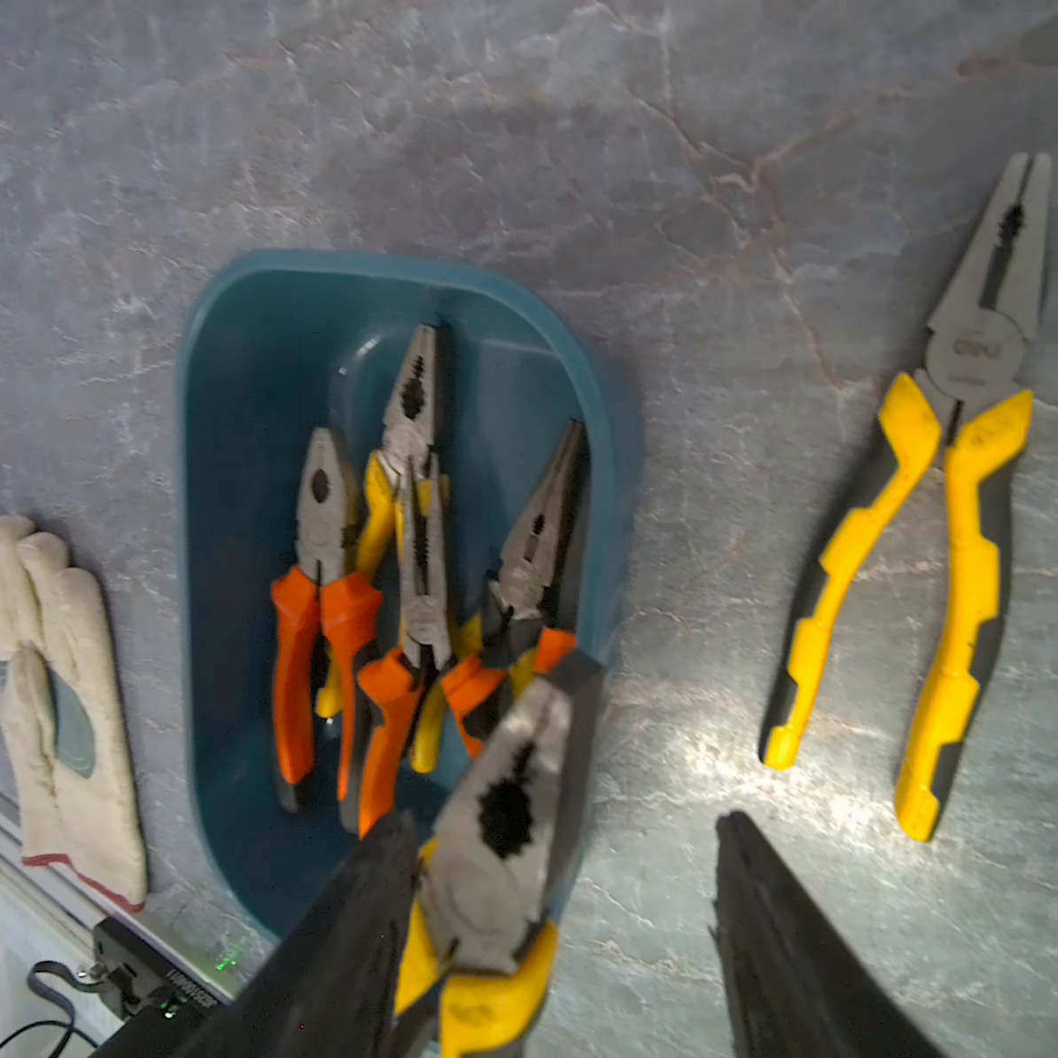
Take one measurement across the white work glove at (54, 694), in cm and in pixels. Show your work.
Physical span ~ 25.0 cm
Opposite edges: (16, 515), (97, 889)
Span in pixels = sqrt((97 - 16)**2 + (889 - 515)**2) = 383 px
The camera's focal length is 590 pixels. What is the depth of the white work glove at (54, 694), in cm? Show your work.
Distance from the camera = focal length * physical span / span in pixels = 590 * 25.0 / 383 = 38.5 cm
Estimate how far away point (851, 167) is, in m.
0.170
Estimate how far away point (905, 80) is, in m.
0.161
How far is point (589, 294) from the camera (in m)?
0.208
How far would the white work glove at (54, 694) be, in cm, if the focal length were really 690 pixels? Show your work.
Distance from the camera = focal length * physical span / span in pixels = 690 * 25.0 / 383 = 45.0 cm
